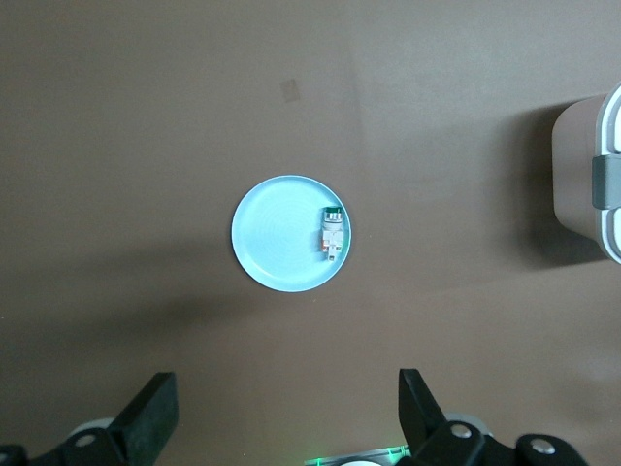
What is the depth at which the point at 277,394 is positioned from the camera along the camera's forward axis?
0.662 metres

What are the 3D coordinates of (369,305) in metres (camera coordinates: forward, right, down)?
(0.627, 0.092, 0.114)

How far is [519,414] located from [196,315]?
60.2cm

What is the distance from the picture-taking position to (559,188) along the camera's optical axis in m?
0.558

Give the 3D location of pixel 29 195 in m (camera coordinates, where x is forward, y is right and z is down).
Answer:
(0.580, -0.442, -0.065)

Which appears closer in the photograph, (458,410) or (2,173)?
(2,173)

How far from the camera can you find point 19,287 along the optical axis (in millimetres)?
612

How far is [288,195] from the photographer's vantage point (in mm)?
584

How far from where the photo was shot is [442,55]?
544 millimetres

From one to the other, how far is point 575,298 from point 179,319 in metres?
0.667

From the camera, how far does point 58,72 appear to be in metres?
0.542

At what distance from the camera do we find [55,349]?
0.638 meters

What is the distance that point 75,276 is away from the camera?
1.999 feet

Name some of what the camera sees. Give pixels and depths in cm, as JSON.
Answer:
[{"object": "blue plate", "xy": [276, 234], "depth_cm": 59.8}]

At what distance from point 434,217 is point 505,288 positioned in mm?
175

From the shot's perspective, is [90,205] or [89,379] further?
[89,379]

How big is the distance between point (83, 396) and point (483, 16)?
0.891m
